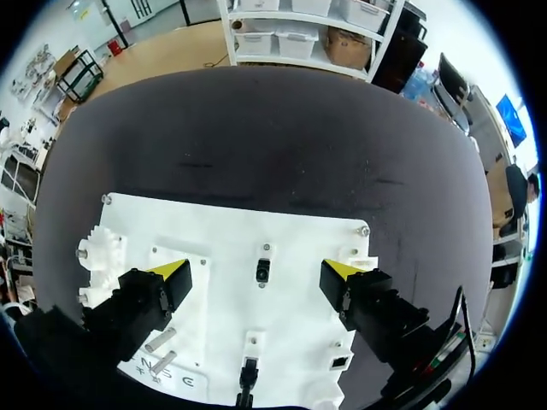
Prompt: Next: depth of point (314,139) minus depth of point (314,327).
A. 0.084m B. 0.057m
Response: B.

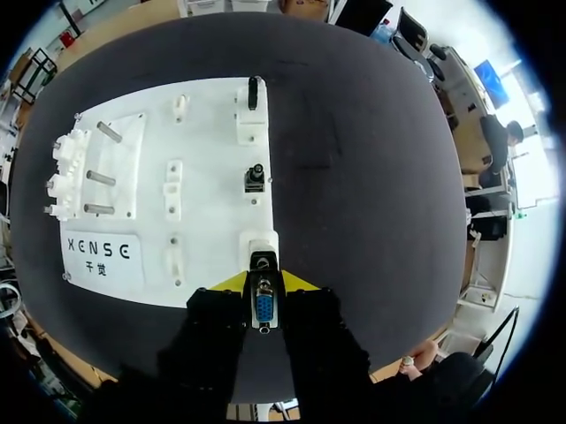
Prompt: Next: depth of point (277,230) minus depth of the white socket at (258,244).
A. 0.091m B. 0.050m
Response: B.

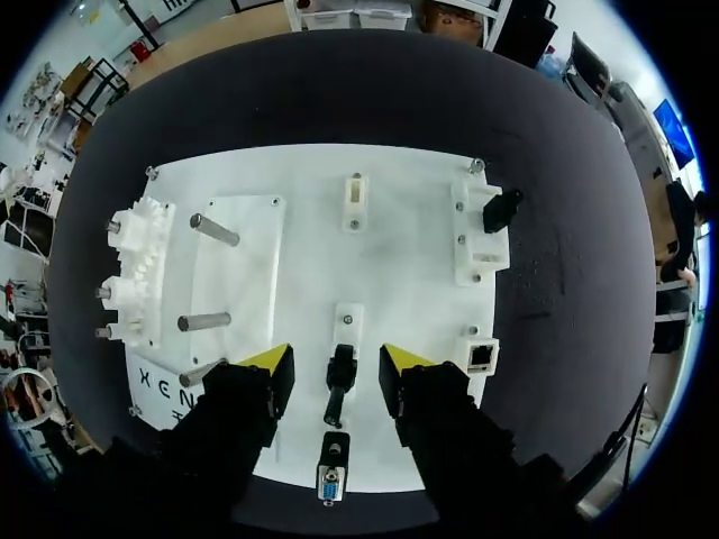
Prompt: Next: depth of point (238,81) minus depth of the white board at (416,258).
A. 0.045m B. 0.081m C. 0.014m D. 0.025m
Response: A.

